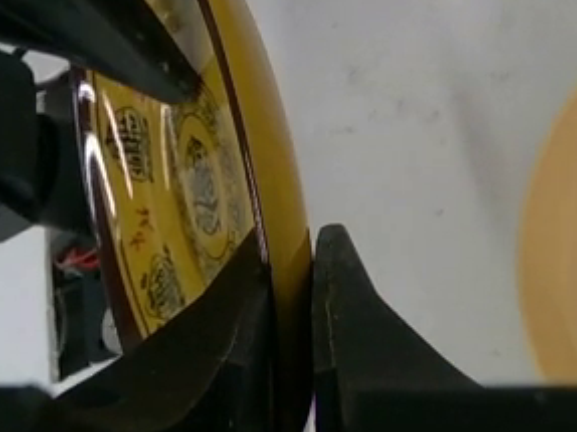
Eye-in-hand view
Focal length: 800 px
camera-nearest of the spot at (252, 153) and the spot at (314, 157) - the spot at (252, 153)
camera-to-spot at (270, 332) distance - 10 centimeters
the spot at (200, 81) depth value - 17 centimeters
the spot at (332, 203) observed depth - 38 centimeters
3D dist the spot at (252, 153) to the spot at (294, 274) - 2 centimeters
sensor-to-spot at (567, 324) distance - 28 centimeters
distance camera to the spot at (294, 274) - 12 centimeters
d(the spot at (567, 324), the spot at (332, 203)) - 13 centimeters
